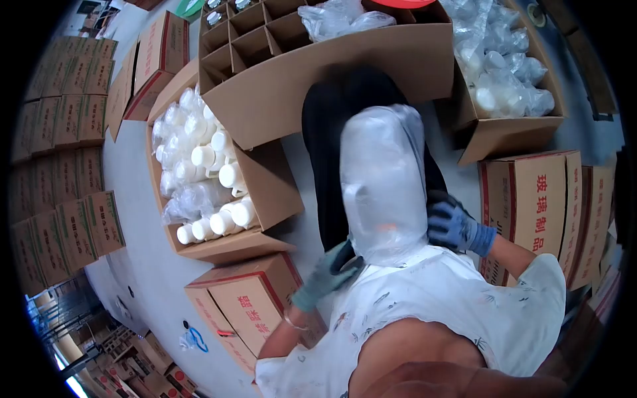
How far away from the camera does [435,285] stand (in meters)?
0.220

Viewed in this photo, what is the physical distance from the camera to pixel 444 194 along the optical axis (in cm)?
33.1

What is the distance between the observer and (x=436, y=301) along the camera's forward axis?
18.8 cm

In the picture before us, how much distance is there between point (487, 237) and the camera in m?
0.280

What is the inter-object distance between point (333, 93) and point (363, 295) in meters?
0.375

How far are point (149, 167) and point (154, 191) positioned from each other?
0.134 m

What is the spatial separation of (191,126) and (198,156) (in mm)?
129

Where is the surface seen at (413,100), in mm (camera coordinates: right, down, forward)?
(242, -249, 436)

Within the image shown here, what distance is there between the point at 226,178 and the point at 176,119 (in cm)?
44.5

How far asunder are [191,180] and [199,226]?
0.223 m

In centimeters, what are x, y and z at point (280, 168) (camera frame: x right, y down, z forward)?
(-15.2, -11.9, 79.8)

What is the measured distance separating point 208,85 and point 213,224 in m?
0.483

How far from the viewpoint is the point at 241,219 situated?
65.3cm

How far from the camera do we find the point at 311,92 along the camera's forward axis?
14.59 inches

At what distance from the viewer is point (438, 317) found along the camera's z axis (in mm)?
159

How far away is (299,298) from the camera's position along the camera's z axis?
34.5 centimetres

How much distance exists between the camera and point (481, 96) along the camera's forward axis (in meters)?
0.397

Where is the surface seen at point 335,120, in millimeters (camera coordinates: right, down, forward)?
(34, -156, 388)
